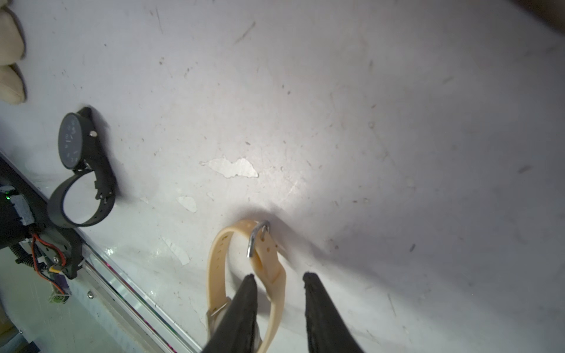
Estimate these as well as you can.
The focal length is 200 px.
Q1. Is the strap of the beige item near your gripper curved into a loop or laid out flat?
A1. Curved into a loop

Q2. What's the distance from my viewpoint to the beige watch at 215,266, in inches?
A2. The beige watch at 215,266 has a depth from the camera of 5.0 inches.

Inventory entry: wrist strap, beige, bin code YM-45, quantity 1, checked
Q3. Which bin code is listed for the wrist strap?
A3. YM-45

Q4. distance from point 171,179 to the beige watch at 215,266, in inches?
A4. The distance from point 171,179 to the beige watch at 215,266 is 2.5 inches.

Q5. For this photo, is point 341,78 or the black watch at 72,145 closer to the camera?
A5. For point 341,78 versus the black watch at 72,145, closer to the camera is point 341,78.

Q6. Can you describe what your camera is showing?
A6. Your dark gripper tips are beside a beige strap curled on a scuffed pale surface, with a black watch to the left and some wiring at the lower left edge.

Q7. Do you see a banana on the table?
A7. No, there is no banana on the table.

Q8. Could you figure out which of point 481,169 and point 386,264 is farther away?
A8. Between point 481,169 and point 386,264, the one lying at greater depth is point 386,264.

